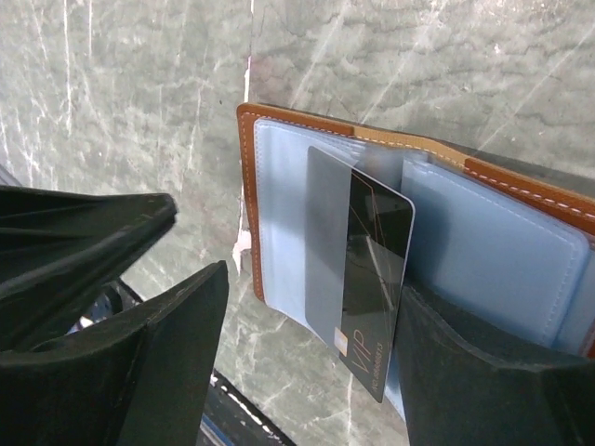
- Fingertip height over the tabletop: 2.6cm
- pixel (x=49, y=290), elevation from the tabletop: 9.3cm
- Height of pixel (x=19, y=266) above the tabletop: 9.5cm
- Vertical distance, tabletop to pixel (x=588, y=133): 0.0cm
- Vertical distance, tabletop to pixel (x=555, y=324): 1.7cm
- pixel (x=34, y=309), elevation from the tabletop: 9.9cm
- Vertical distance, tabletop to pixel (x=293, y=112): 0.0cm
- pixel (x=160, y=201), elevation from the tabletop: 4.3cm
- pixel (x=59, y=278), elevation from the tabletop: 9.0cm
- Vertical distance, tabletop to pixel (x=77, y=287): 8.5cm
